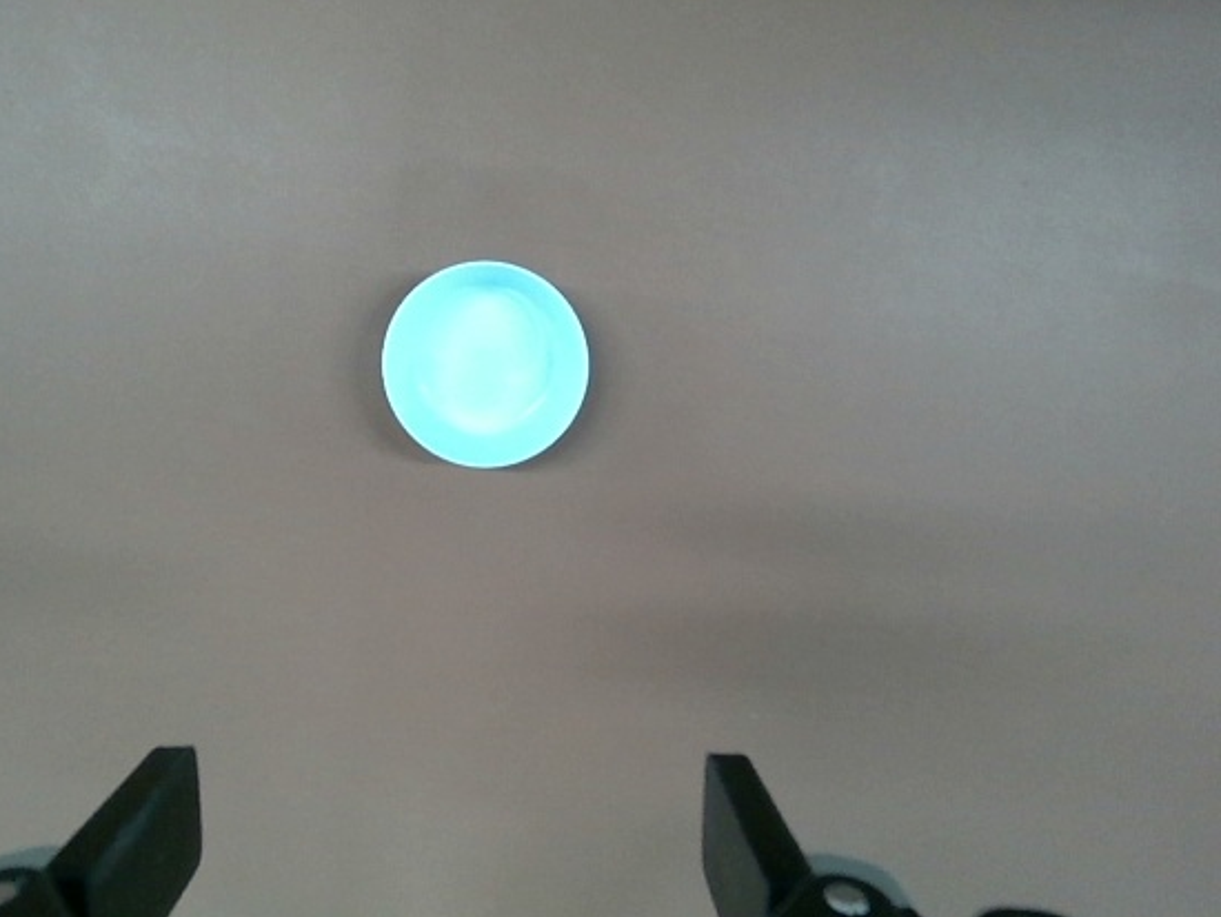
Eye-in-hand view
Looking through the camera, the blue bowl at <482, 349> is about 525 mm away.
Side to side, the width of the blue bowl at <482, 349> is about 120 mm.
